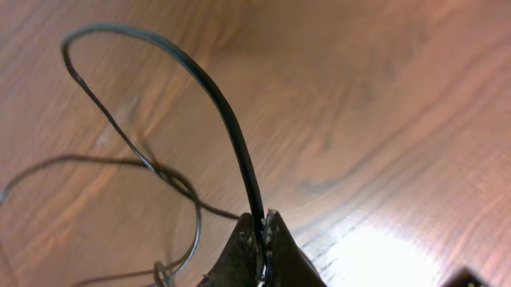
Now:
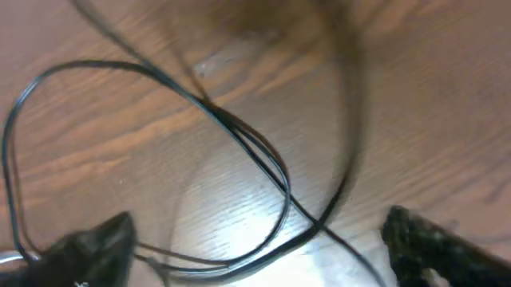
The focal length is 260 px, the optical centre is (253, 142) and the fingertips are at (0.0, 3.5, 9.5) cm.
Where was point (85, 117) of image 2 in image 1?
[39, 205]
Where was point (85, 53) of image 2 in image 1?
[26, 163]
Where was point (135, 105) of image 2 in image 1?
[68, 183]
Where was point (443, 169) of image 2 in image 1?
[284, 139]
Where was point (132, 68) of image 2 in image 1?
[59, 159]
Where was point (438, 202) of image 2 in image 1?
[292, 164]
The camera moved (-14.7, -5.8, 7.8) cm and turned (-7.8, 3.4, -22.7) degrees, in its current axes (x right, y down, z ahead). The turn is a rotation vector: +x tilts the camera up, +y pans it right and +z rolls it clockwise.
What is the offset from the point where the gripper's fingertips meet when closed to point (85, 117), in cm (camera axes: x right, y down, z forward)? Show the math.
Match in image 1: (39, 205)
Lens distortion: small
Without the rotation = (39, 205) rotated by (7.8, -3.4, 22.7) degrees = (11, 77)
Parallax in x = 11 − 85 = -74 px
Pixels from centre = 11 − 253 = -242 px
Depth = (focal length × move right − pixels from centre × move ahead) / parallax = (260 × (-14.7) − (-242) × 7.8) / (-74) = (-3822 − (-1887.6)) / (-74) = -1934.4 / (-74) = 26.1 cm
Right of the camera ≈ -17.1 cm
Down from the camera ≈ -2.5 cm
From the fingertips = (right, down, depth) − fingertips = (-17.1, -2.5, 26.1) − (0.0, 3.5, 9.5) = (-17.1, -6.0, 16.6) cm
Between the fingers? no
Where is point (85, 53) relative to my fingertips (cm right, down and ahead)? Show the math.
Match in image 1: (26, 163)
Lens distortion: small
Without the rotation = (26, 163) rotated by (7.8, -3.4, 22.7) degrees = (10, 29)
Parallax in x = 10 − 85 = -75 px
Pixels from centre = 10 − 253 = -243 px
Depth = (focal length × move right − pixels from centre × move ahead) / parallax = (260 × (-14.7) − (-243) × 7.8) / (-75) = (-3822 − (-1895.4)) / (-75) = -1926.6 / (-75) = 25.7 cm
Right of the camera ≈ -16.8 cm
Down from the camera ≈ -8.9 cm
From the fingertips = (right, down, depth) − fingertips = (-16.8, -8.9, 25.7) − (0.0, 3.5, 9.5) = (-16.8, -12.4, 16.2) cm
Between the fingers? no
